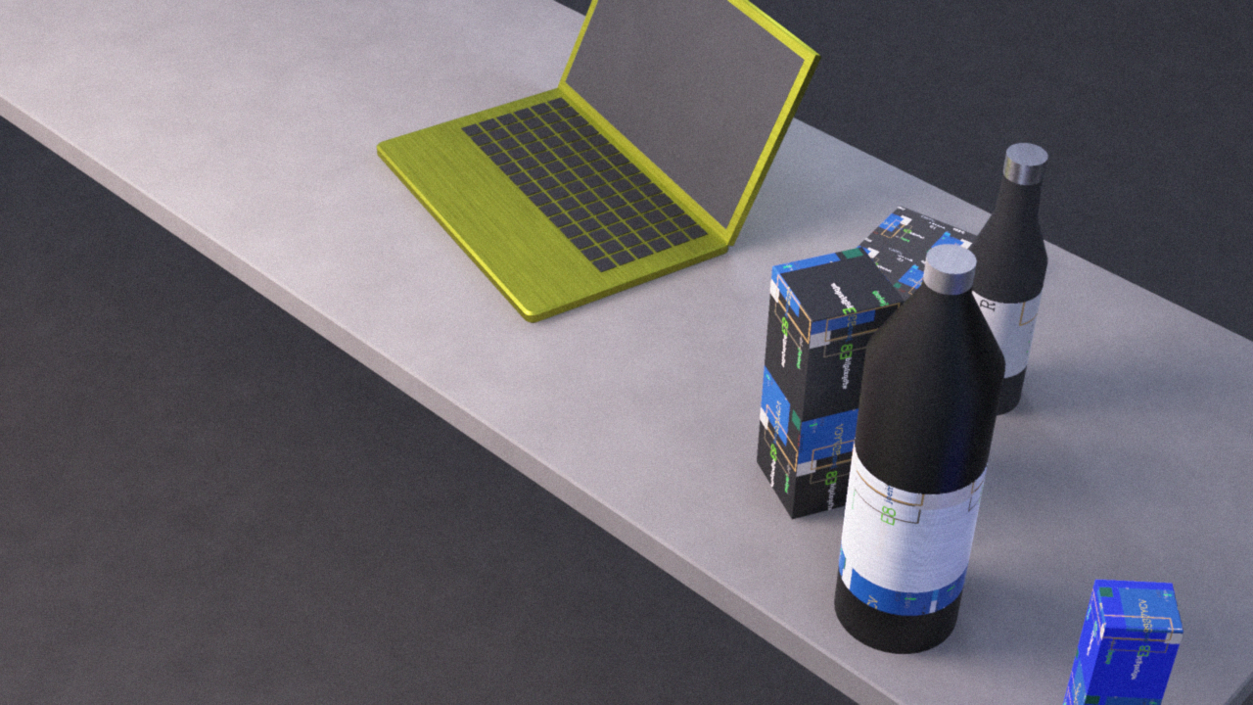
### What depth would a depth sensor at the camera report for the bottle @ (1013,265) in feet?
about 4.5ft

### In this picture, how far from the camera is the laptop @ (616,153) in feet?
about 5.6ft

### Is the surface at (1223,37) more remote from the camera than the box @ (817,374)? Return a boolean.
true

### Range to the surface at (1107,679) in feet?
about 3.6ft

